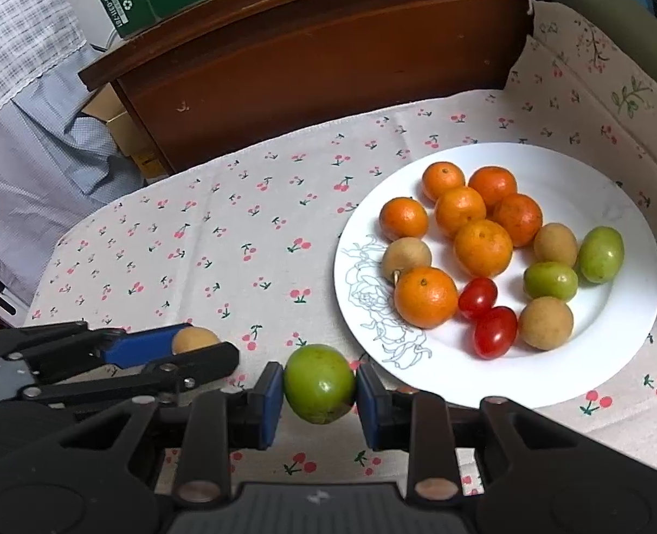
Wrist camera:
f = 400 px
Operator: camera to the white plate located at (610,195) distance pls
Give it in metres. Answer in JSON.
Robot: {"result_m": 0.221}
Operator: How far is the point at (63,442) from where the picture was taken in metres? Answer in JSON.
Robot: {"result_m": 0.061}
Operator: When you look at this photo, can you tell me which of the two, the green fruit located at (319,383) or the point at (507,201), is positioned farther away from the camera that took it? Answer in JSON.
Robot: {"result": "point at (507,201)"}
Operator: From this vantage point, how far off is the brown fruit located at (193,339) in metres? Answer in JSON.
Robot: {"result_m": 0.205}
